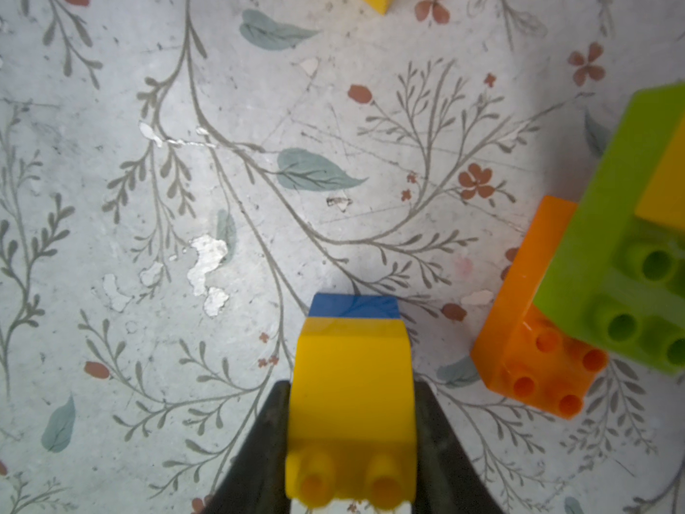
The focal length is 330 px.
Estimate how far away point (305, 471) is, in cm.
7.8
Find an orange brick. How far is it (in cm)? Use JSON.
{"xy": [540, 367], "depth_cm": 10.6}
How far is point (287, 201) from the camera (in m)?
0.119
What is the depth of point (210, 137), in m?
0.116
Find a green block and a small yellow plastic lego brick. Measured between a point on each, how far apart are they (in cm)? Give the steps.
Green block: pixel (634, 287), depth ≈ 8.1 cm
Small yellow plastic lego brick: pixel (353, 413), depth ≈ 8.3 cm
Gap across the image ≈ 7.7 cm
Depth gap = 8.3 - 8.1 = 0.2 cm
Total distance = √(gap across the image² + depth gap²) = √(7.7² + 0.2²) = 7.7 cm
